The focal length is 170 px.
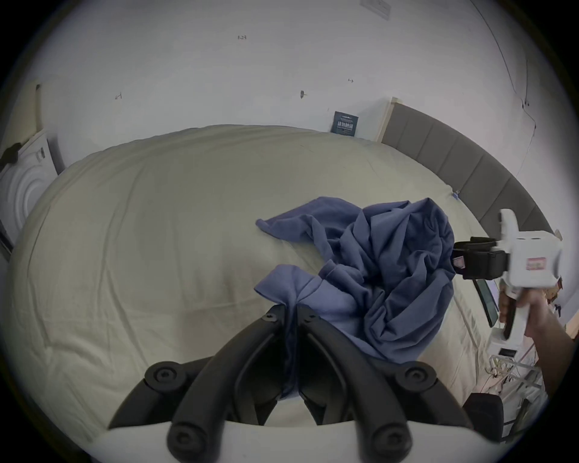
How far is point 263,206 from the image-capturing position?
294mm

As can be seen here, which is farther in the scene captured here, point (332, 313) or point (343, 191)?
point (343, 191)

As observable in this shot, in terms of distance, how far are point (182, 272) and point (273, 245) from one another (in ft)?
0.430

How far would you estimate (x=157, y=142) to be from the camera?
0.475 metres

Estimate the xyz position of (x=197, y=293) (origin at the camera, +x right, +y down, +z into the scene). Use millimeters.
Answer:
(-109, 72, 175)

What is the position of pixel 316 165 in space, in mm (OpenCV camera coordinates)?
(72, -181, 440)

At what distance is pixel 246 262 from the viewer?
0.709 feet

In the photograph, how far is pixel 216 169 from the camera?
359 millimetres

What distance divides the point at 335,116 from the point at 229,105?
603 millimetres

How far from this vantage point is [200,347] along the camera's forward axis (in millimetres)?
136

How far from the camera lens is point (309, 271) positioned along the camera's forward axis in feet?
0.729

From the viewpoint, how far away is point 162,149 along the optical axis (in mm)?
419

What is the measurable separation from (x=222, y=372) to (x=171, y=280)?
0.597 ft

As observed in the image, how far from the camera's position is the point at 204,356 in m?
0.131

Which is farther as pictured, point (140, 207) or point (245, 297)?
point (140, 207)

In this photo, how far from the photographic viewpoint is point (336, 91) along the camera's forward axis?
2.378ft

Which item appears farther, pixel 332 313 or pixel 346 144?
pixel 346 144

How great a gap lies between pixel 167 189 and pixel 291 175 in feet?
0.898

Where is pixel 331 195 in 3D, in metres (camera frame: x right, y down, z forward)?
(0.089, -0.077, 0.351)

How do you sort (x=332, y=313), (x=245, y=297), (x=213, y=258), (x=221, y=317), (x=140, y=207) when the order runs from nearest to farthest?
(x=332, y=313) < (x=221, y=317) < (x=245, y=297) < (x=213, y=258) < (x=140, y=207)

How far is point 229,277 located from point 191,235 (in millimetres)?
90

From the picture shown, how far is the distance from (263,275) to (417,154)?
0.993 metres

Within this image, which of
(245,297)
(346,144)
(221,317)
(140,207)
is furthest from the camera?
(346,144)
